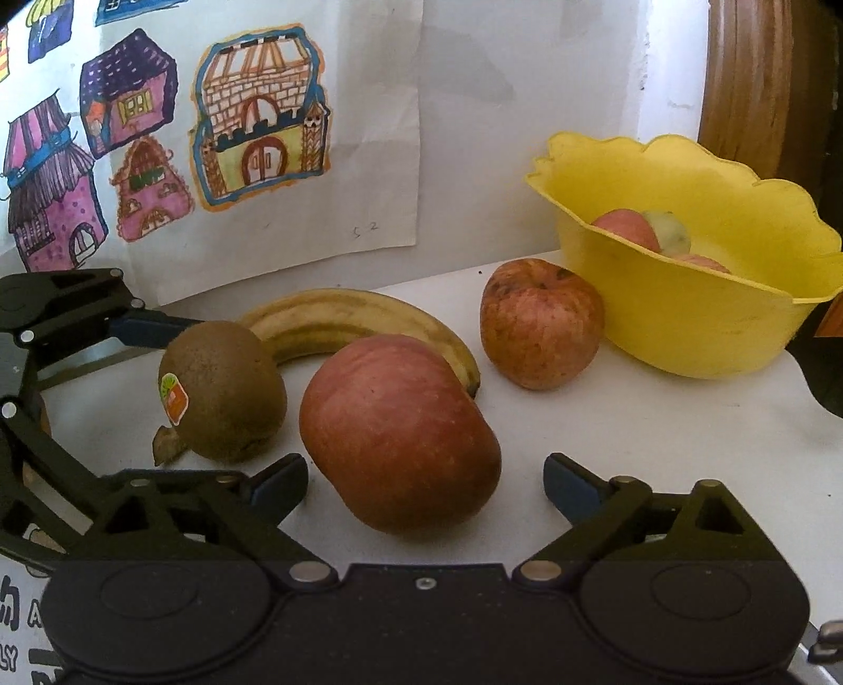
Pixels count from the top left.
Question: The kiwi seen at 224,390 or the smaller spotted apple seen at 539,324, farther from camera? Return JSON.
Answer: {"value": "smaller spotted apple"}

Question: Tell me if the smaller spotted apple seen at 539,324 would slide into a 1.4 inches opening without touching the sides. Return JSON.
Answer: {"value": false}

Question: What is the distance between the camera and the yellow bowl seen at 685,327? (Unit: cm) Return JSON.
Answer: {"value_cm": 15.3}

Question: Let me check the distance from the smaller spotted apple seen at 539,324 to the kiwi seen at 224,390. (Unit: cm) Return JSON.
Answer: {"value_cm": 13.2}

